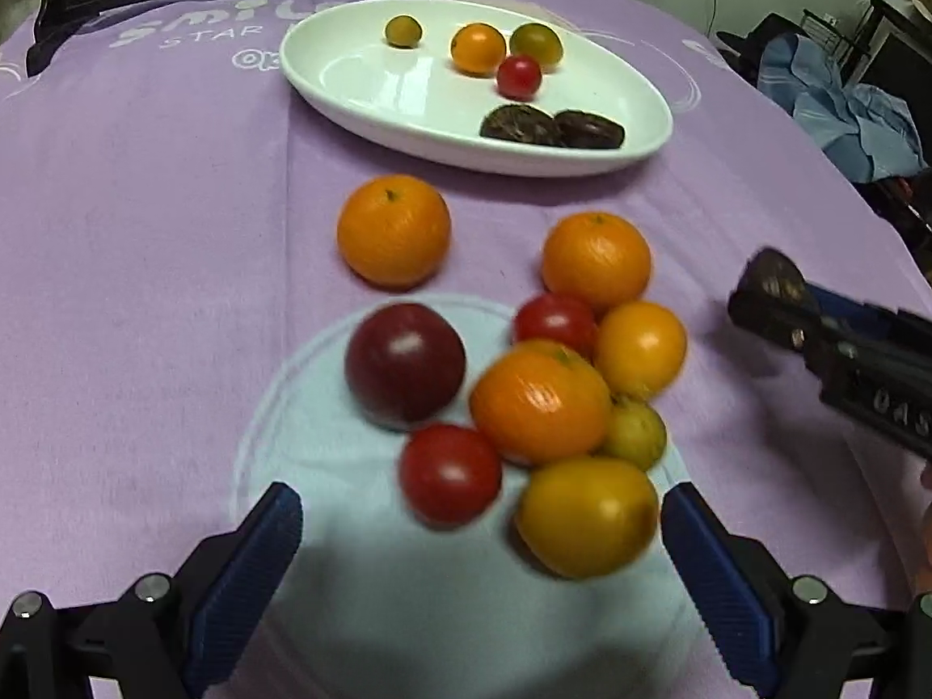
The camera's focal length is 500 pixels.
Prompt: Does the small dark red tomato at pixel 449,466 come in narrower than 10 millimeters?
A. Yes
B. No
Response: B. No

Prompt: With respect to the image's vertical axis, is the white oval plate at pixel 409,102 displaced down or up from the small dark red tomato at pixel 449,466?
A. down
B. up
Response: B. up

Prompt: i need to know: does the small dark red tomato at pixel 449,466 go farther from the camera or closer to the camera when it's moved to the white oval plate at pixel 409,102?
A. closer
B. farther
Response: B. farther

